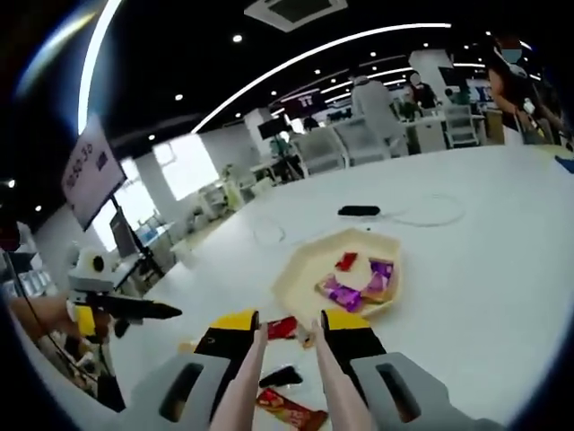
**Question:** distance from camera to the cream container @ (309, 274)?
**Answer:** The depth is 0.33 m.

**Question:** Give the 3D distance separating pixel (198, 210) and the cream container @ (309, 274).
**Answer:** Best guess: 4.95 m.

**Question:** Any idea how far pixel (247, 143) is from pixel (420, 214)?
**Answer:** Looks like 6.22 m.

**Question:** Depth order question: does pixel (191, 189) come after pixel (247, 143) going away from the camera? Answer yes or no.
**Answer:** No.

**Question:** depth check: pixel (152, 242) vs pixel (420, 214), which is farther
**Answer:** Probably pixel (152, 242).

